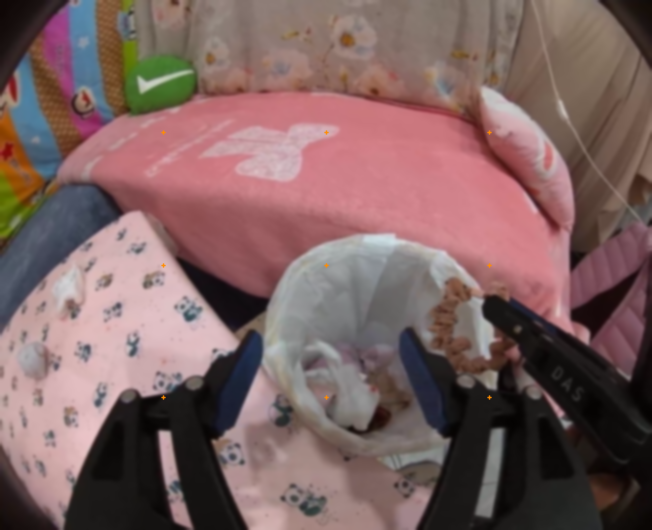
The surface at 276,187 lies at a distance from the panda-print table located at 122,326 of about 275 millimetres.
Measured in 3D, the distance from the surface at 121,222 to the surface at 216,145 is 241 millimetres.
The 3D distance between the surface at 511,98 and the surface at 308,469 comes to 1007 millimetres.
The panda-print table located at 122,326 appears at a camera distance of 214 millimetres.
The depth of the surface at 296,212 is 327 millimetres.
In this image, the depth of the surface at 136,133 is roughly 523 millimetres.
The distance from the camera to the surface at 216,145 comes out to 421 millimetres.
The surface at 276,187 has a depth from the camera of 332 millimetres.
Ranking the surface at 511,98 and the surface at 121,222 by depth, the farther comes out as the surface at 511,98.
